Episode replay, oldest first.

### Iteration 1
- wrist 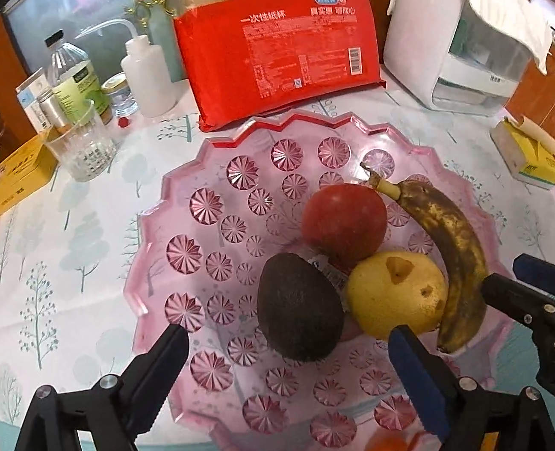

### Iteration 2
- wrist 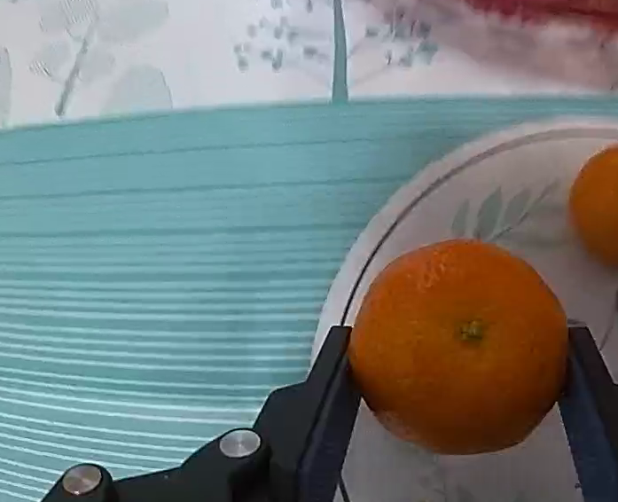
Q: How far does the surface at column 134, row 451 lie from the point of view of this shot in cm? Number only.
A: 16.4
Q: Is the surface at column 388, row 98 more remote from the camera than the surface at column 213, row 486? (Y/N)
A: Y.
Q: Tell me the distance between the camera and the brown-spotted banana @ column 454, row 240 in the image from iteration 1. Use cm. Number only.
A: 16.1
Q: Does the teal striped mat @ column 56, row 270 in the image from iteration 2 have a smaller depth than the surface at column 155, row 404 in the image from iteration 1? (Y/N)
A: N.
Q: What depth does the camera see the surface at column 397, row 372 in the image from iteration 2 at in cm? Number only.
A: 9.7
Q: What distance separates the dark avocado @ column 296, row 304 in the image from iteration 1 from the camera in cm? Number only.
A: 15.4
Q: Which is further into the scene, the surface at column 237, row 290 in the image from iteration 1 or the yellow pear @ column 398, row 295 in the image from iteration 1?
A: surface at column 237, row 290 in the image from iteration 1
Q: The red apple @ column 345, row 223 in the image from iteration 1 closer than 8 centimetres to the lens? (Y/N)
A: N.
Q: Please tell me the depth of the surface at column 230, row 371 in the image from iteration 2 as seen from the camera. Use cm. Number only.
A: 17.0
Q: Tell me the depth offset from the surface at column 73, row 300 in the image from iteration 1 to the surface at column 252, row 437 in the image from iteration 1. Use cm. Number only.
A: -9.8
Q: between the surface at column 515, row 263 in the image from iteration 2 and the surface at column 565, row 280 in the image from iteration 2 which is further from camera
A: surface at column 565, row 280 in the image from iteration 2
